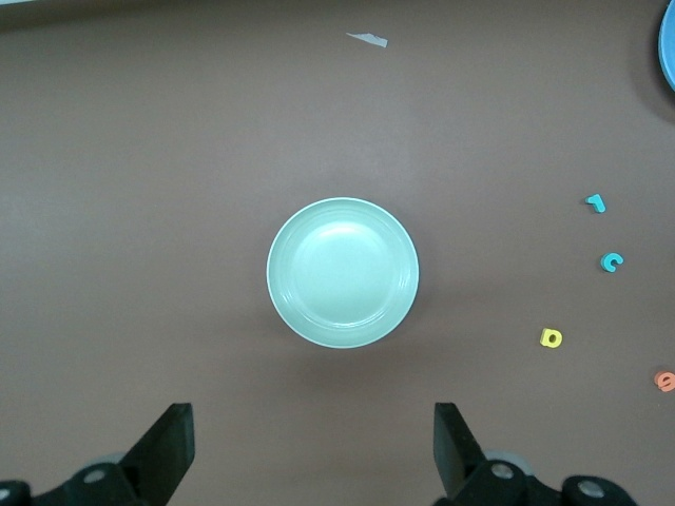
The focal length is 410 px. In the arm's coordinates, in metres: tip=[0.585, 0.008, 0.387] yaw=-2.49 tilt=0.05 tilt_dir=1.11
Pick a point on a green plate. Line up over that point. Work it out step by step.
Green plate: at (343, 269)
Where the gripper would land: (346, 272)
Gap right in the image ≈ -0.004 m
Gap up in the image ≈ 0.004 m
Image right, in the arm's axes = (cos(yaw), sin(yaw)) = (cos(-2.49), sin(-2.49)) = (-0.795, -0.606)
Image up, in the arm's axes = (-sin(yaw), cos(yaw)) = (0.606, -0.795)
Move = gap right · image right + gap up · image up = -0.004 · (-0.795, -0.606) + 0.004 · (0.606, -0.795) = (0.006, -0.001) m
Goal = tip + move = (0.585, 0.008) + (0.006, -0.001) = (0.591, 0.007) m
Length of the move = √(0.006² + (-0.001)²) = 0.006 m
Already lined up (within 0.02 m)? 0.006 < 0.02, so yes
